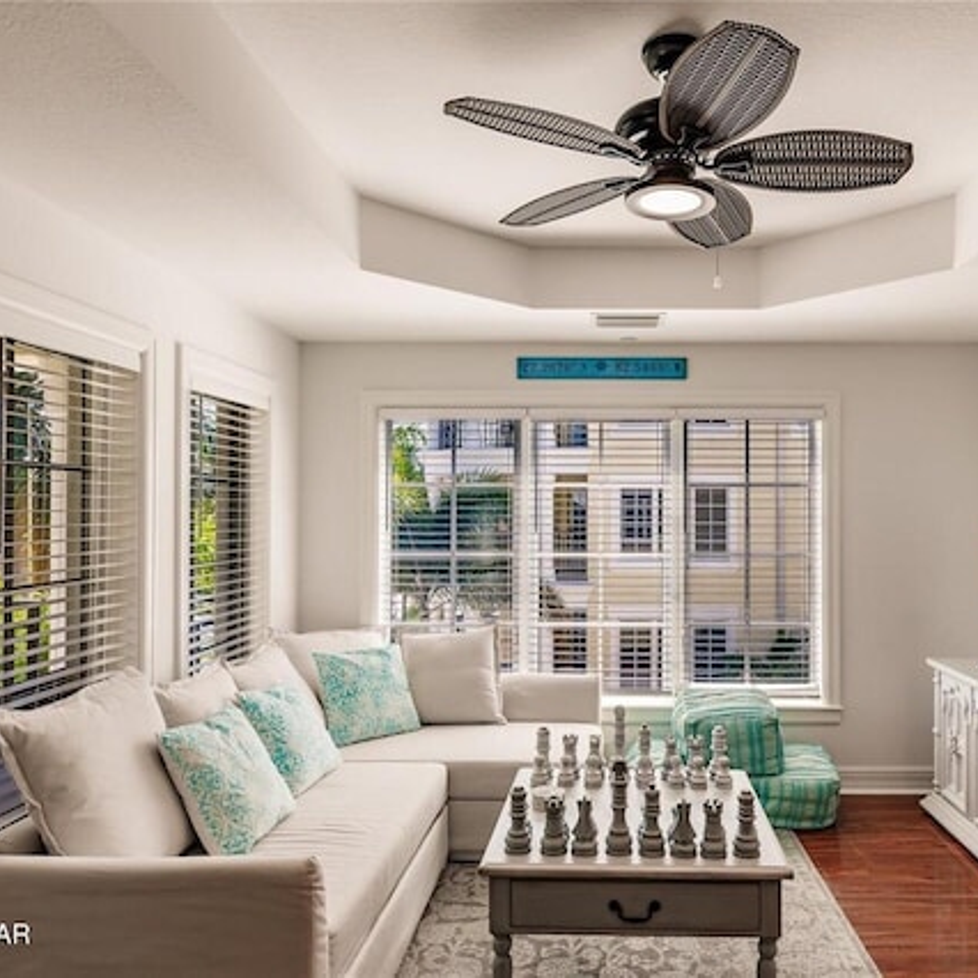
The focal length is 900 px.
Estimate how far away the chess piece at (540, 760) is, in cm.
330.9
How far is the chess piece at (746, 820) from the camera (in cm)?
262.7
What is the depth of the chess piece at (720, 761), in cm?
332.2
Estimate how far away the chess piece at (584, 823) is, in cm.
264.3
